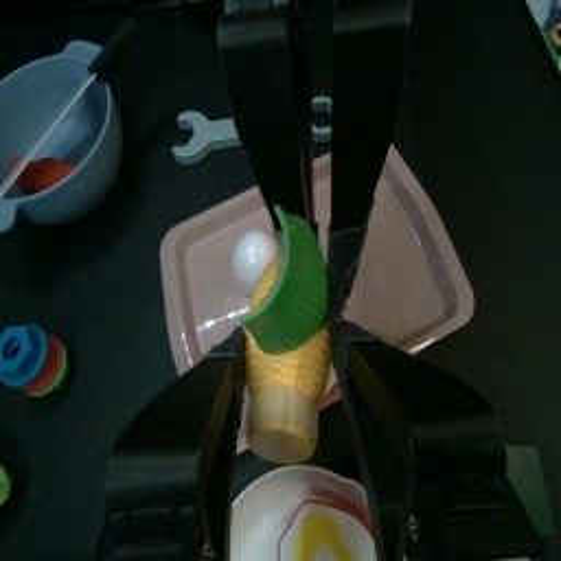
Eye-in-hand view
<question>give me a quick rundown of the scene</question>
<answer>A black gripper is holding a toy corn cob over a pinkish tray on a dark surface, with a white egg-shaped object in the tray. A blue-grey bowl with a reddish item and a thin-shafted tool in it is nearby, along with a light grey toy wrench and some colorful plastic pieces. Another light bowl or dish with a yellow, white and red item in it is partly visible too.</answer>
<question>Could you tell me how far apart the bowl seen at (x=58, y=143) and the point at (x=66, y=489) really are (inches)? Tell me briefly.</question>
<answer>I get 8.3 inches.</answer>
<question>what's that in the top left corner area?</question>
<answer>It's a blue-grey bowl with a reddish item inside and a black-handled tool resting in it.</answer>
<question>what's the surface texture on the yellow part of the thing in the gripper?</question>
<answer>It's covered in small raised bumps, like kernels.</answer>
